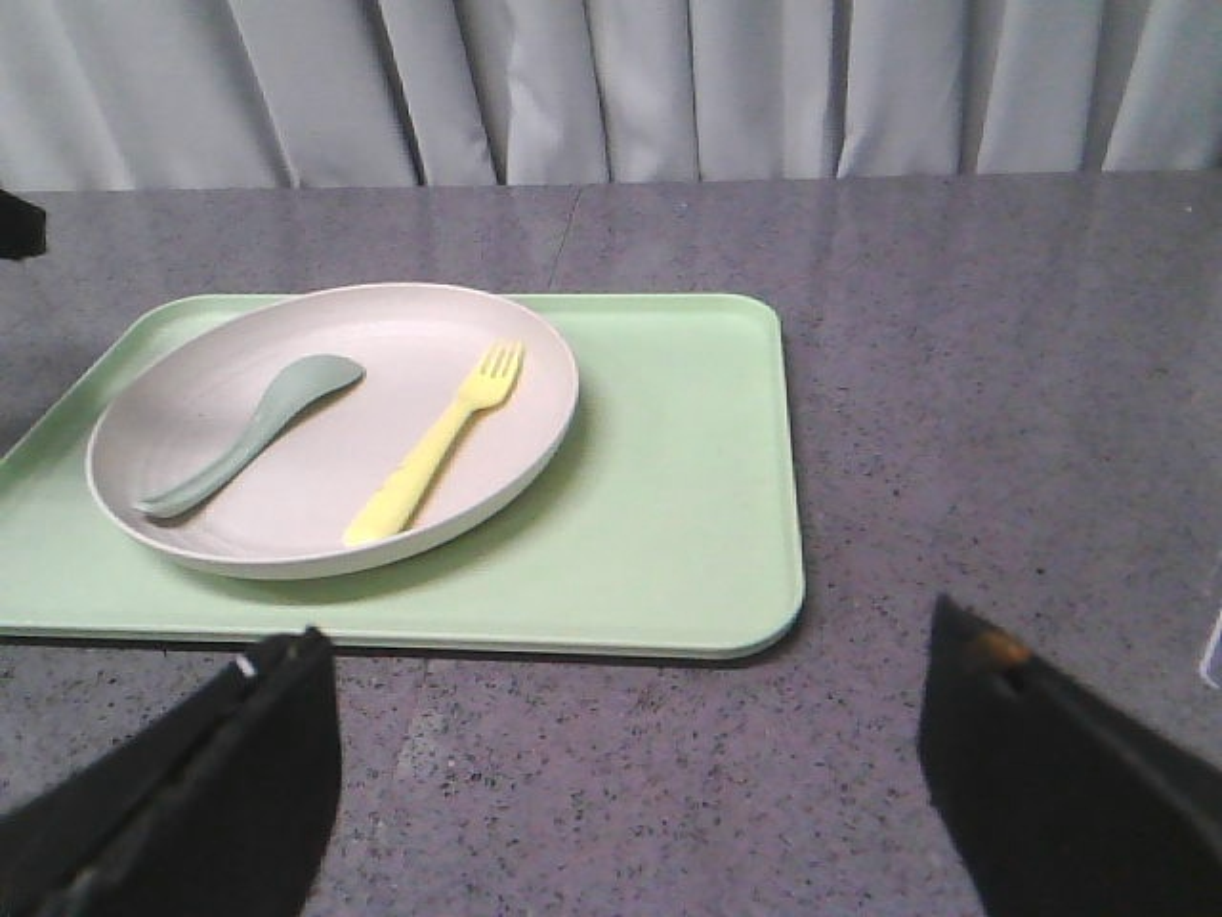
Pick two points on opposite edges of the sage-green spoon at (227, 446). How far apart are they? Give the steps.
Physical span: about 12.7 cm
Edges: (143, 513), (343, 357)
Span in the image = sqrt((343 - 143)^2 + (513 - 357)^2) = 254 px
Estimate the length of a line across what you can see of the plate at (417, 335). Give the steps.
Physical span: about 21.6 cm
Edges: (92, 492), (578, 371)
Span in the image = sqrt((578 - 92)^2 + (492 - 371)^2) = 501 px
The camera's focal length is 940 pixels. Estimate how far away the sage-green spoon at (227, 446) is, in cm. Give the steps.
Distance from the camera = focal length * physical span / span in the image = 940 * 12.7 / 254 = 47.0 cm
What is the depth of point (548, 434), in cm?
43.6
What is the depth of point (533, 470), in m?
0.40
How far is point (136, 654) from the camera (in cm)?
36.7
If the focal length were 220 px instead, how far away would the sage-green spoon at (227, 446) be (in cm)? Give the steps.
Distance from the camera = focal length * physical span / span in the image = 220 * 12.7 / 254 = 11.0 cm
